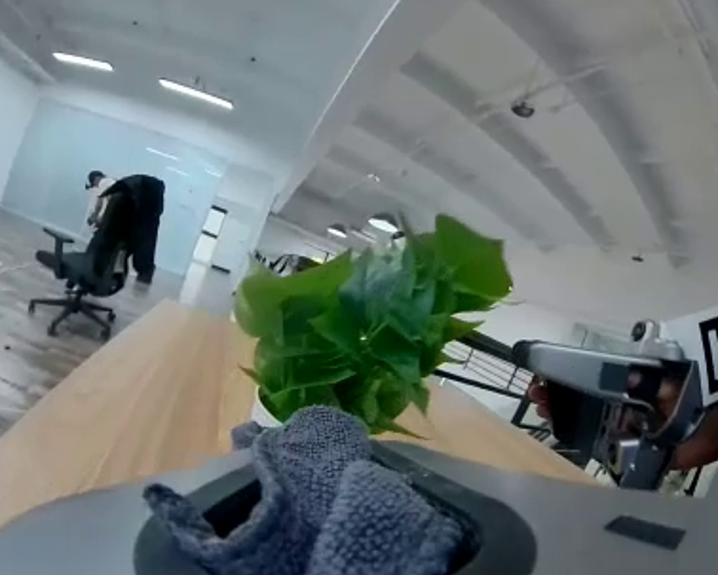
Operator: Q: distance between the spot at pixel x=238, y=73 and the spot at pixel x=97, y=76 in metres?
Robot: 2.66 m
Operator: Q: distance between the spot at pixel x=506, y=150 and the spot at pixel x=160, y=317 in metres?
Robot: 4.64 m
Operator: Q: distance between the spot at pixel x=209, y=167 and the spot at pixel x=432, y=67 in metres?
Robot: 4.20 m
Operator: I want the one farther from the camera, the spot at pixel x=506, y=150 or the spot at pixel x=160, y=317.
Robot: The spot at pixel x=506, y=150
Operator: The spot at pixel x=209, y=167 or the spot at pixel x=238, y=73: which one is nearer the camera?
Robot: The spot at pixel x=238, y=73
Operator: What's the camera depth reading for the spot at pixel x=432, y=67 in metres?
Robot: 3.09 m
Operator: Report the depth value at the spot at pixel x=97, y=76. In metres, please.
Robot: 3.27 m
